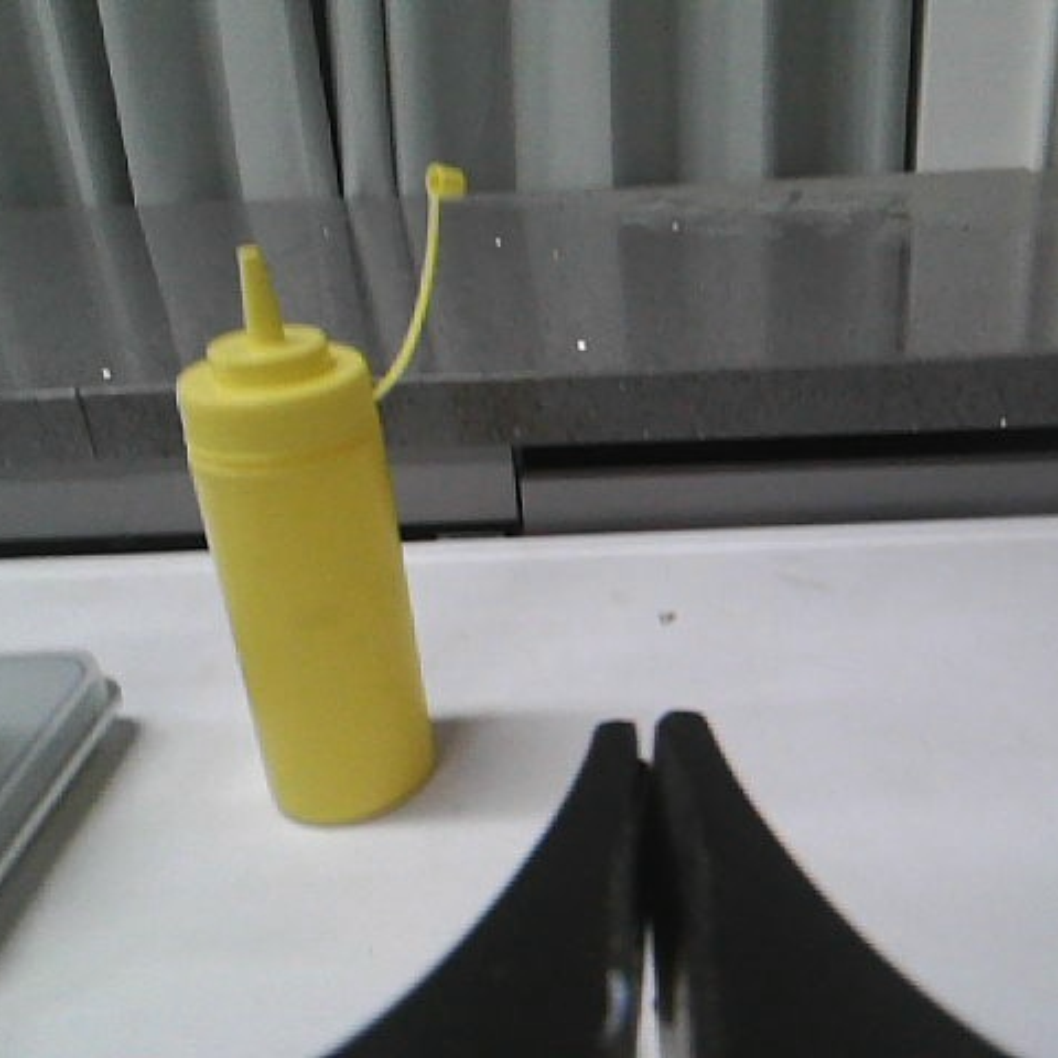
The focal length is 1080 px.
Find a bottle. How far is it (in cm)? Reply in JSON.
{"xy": [289, 468], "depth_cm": 34.1}
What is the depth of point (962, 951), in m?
0.341
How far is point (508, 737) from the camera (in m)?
0.449
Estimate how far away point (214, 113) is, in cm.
113.8
